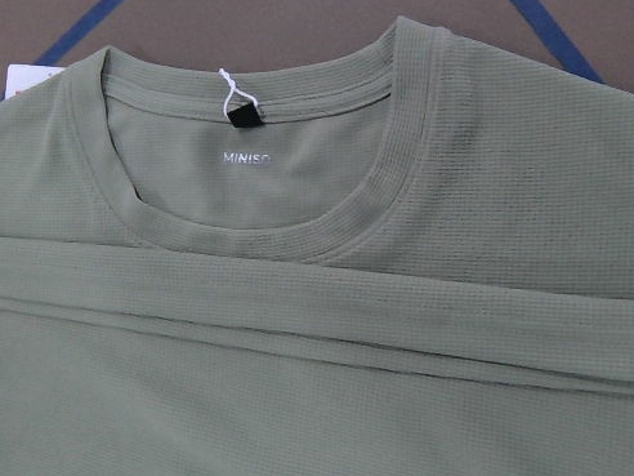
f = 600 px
How far into the scene is the surface at (499, 289), counting from the camera? Tell me briefly.
Answer: The depth at the surface at (499, 289) is 10.4 inches.
How far into the scene is the surface at (258, 97), counting from the camera? Tell me briefly.
Answer: The depth at the surface at (258, 97) is 12.0 inches.
How far into the scene is the surface at (250, 25), counting from the camera? Tell me briefly.
Answer: The depth at the surface at (250, 25) is 12.0 inches.
How far into the scene is the surface at (36, 410), counting from the camera? Tell me briefly.
Answer: The depth at the surface at (36, 410) is 13.6 inches.
